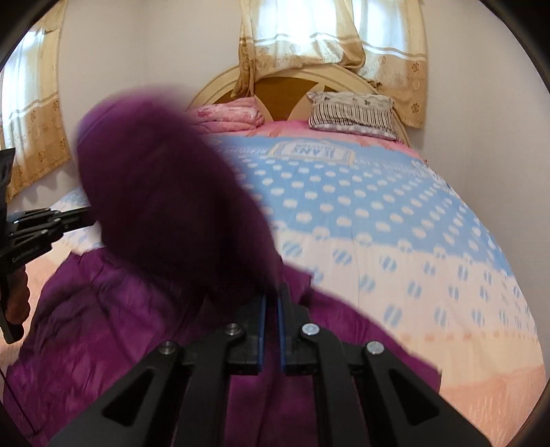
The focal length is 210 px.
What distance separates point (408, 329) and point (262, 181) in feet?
1.387

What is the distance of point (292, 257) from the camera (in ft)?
0.939

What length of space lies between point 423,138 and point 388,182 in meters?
1.203

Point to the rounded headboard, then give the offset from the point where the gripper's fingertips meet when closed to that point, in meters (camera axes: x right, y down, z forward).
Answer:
(285, 77), offset (0.120, -1.156, 1.058)

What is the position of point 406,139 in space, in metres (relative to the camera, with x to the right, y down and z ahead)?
(0.978, -0.677, 1.139)

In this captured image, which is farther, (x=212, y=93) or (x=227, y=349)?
(x=212, y=93)

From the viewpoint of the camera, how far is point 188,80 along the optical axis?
137.9 cm

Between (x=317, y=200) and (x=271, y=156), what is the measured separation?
1.018 ft

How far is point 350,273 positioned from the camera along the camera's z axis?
0.257 meters

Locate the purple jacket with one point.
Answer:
(164,206)

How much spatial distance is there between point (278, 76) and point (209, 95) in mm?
596

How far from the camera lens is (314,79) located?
1149 mm

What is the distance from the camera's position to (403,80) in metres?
0.951

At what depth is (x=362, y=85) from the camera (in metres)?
1.069

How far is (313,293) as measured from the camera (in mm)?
207

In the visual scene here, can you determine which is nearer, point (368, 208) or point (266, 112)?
point (368, 208)

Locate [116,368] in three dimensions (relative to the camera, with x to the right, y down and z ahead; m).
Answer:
(-0.126, 0.111, 0.114)

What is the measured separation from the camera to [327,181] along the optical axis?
0.491m

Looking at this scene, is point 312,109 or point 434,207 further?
point 312,109
